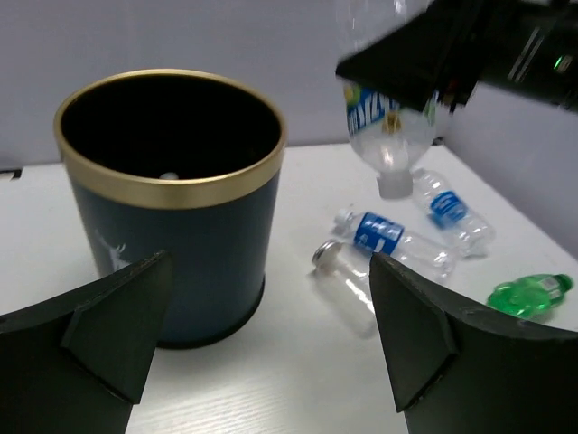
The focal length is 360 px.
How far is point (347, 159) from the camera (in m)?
0.834
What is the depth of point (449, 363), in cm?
7.7
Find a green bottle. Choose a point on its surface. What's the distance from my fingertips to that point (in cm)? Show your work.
Where the fingertips would meet: pixel (269, 260), depth ≈ 14.9 cm
Green bottle: pixel (526, 297), depth ≈ 52.9 cm
Forward = object depth − fingertip depth = 52.9 − 14.9 = 38.0 cm
Right of the fingertips ≈ 37.4 cm
Down from the fingertips ≈ 10.0 cm
Distance = √(forward² + right² + down²) = √(38.0² + 37.4² + 10.0²) = 54.2 cm
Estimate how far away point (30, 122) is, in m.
0.611
